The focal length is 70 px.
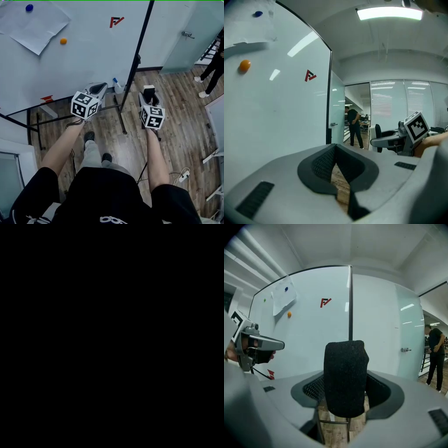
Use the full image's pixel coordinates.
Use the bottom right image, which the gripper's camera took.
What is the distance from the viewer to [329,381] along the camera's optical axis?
0.08 metres

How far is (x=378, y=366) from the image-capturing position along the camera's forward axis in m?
0.99

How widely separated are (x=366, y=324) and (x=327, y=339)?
923mm

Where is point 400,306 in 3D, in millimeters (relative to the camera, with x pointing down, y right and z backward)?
(-653, 1354, -951)

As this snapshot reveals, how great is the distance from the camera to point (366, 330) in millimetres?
1037

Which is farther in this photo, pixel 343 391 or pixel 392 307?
pixel 392 307

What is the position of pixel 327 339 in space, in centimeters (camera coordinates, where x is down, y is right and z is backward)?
(1.9, -4.2, -34.3)

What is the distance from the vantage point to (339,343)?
95 millimetres

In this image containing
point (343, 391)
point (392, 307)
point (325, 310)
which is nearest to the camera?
point (343, 391)

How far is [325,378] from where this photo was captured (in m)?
0.08

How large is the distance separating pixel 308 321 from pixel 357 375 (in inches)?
14.14

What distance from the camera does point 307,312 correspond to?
1.178 ft

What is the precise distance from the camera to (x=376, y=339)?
3.320 ft

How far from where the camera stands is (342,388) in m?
0.07

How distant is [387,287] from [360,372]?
1.81 m

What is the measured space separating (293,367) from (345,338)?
37.7cm

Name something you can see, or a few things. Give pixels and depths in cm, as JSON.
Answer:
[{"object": "black felt eraser", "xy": [346, 377], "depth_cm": 7.4}]

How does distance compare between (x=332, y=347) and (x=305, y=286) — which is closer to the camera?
(x=332, y=347)
